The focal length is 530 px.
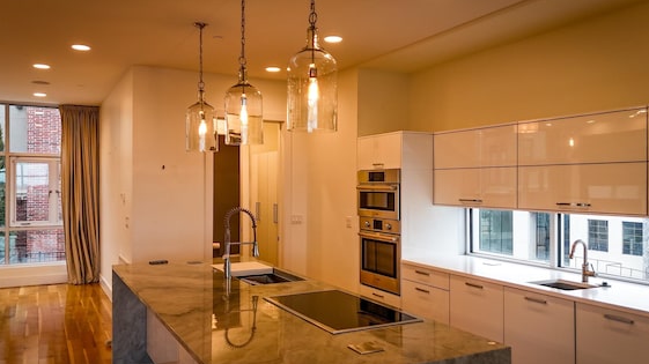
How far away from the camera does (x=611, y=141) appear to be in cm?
326

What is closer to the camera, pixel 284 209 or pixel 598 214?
pixel 598 214

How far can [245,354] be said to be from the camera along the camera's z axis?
6.48ft

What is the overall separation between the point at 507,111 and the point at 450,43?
0.75 m

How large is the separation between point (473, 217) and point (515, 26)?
186cm

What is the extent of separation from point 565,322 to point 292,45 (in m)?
3.02

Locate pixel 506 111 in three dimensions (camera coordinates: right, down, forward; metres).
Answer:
(1.54, -0.60, 4.48)

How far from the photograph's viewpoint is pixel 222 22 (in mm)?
3952

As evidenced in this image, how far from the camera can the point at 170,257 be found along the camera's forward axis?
18.2 feet

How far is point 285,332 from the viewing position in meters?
2.27

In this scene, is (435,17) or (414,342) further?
(435,17)

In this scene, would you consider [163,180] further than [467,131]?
Yes

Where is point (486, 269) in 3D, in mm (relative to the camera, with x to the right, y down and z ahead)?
(1259, 684, 4087)

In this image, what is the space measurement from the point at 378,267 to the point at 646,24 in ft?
9.33

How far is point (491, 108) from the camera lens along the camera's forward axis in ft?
15.2

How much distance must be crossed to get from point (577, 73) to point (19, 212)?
25.7 ft

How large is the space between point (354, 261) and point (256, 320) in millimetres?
2895

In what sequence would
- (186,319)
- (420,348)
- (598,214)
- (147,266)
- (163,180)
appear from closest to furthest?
(420,348), (186,319), (598,214), (147,266), (163,180)

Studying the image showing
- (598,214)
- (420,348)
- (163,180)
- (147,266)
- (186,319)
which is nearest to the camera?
(420,348)

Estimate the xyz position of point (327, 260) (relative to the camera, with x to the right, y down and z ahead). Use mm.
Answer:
(38, 862, 5756)

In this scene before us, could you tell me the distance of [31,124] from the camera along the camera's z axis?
812 cm

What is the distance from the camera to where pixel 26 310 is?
6.37 metres

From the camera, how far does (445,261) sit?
451 centimetres
